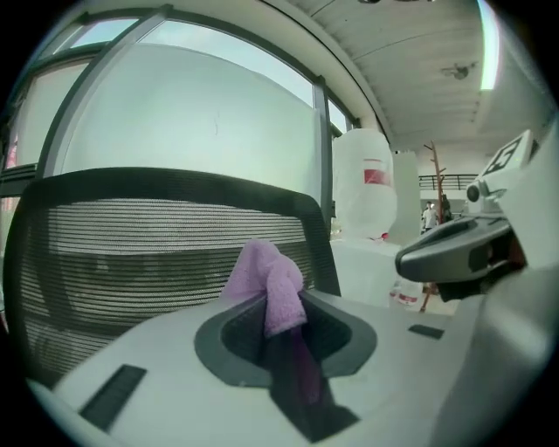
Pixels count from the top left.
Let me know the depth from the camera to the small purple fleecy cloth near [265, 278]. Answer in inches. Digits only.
4.2
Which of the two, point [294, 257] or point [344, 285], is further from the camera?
point [344, 285]
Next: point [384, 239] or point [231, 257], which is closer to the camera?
point [231, 257]
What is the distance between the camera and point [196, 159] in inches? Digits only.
21.2
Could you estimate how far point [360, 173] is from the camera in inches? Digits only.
18.0
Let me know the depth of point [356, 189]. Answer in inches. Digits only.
18.6
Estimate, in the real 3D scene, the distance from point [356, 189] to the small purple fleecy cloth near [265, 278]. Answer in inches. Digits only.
20.3
